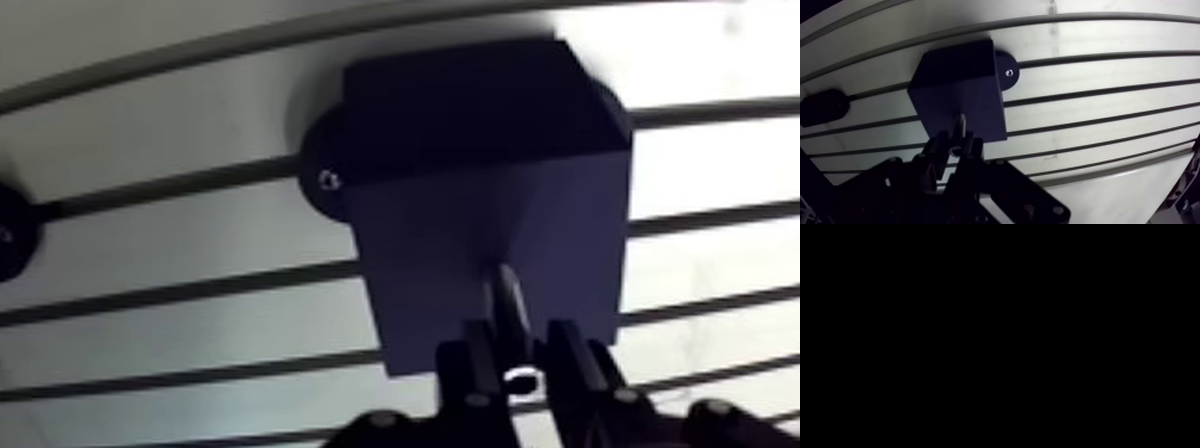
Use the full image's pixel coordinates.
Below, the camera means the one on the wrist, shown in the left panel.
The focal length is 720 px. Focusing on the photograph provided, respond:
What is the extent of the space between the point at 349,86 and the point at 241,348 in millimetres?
143

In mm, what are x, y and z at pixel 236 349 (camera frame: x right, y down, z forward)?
(-73, 56, 310)

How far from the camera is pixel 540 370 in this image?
17.1 centimetres

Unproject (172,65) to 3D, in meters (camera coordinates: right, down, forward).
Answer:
(-0.079, -0.056, 0.238)

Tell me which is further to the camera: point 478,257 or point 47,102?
point 47,102

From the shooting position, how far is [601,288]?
20.4 cm

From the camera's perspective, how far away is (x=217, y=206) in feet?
0.878

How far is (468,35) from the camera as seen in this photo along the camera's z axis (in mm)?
234

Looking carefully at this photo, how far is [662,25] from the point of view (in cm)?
23.1

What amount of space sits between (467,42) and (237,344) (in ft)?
0.541

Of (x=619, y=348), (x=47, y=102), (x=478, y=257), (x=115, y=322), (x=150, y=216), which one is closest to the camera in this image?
(x=478, y=257)

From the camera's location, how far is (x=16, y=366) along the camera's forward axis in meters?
0.312

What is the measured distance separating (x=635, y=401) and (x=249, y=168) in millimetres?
178

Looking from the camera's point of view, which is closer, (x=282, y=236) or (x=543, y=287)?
(x=543, y=287)

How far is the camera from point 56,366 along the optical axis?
0.312 meters

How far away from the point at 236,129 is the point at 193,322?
9.6 cm

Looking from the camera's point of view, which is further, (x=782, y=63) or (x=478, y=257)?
(x=782, y=63)

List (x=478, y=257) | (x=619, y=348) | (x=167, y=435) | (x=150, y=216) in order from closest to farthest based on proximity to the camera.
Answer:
(x=478, y=257) → (x=150, y=216) → (x=619, y=348) → (x=167, y=435)

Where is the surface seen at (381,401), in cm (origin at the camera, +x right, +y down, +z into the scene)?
(-0.9, 8.4, 33.3)

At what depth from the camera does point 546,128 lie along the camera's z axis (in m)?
0.189

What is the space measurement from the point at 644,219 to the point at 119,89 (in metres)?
0.211

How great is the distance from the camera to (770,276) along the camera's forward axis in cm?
29.9

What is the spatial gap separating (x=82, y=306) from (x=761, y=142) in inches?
11.72
